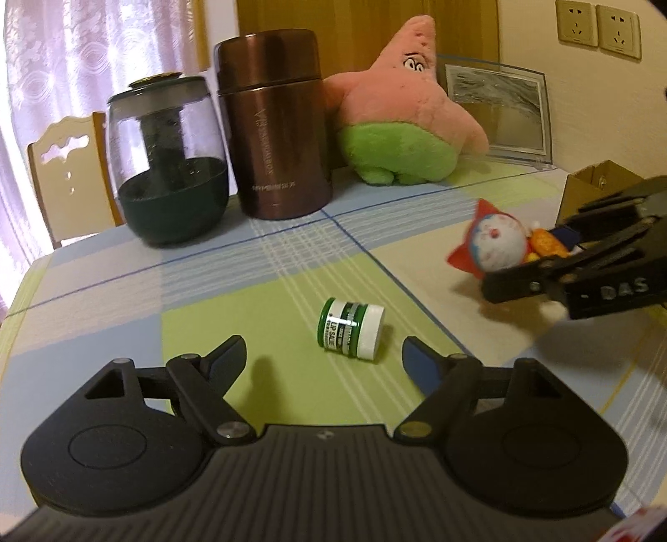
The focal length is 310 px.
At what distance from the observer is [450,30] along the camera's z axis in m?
0.385

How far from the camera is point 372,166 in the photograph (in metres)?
0.353

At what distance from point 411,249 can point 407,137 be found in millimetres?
137

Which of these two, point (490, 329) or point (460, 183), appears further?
point (460, 183)

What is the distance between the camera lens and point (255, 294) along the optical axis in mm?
223

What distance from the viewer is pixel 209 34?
484mm

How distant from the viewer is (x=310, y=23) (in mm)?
309

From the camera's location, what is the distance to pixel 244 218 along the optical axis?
1.074 feet

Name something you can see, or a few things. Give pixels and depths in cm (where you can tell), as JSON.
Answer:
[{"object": "tablecloth", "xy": [125, 292], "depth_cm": 23.0}, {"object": "jar", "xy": [350, 328], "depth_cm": 16.1}, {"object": "curtain", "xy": [63, 84]}]

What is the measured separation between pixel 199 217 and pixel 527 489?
0.307 m

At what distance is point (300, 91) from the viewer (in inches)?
10.51

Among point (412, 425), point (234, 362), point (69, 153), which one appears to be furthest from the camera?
point (69, 153)

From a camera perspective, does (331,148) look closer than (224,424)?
No

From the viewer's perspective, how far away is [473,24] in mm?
392

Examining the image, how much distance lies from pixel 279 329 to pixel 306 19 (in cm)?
36.7

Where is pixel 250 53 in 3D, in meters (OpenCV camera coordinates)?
(-0.068, -0.192, 0.231)

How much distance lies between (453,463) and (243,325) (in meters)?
0.170

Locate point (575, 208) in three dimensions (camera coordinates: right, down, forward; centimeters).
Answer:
(24.7, -5.5, 23.0)
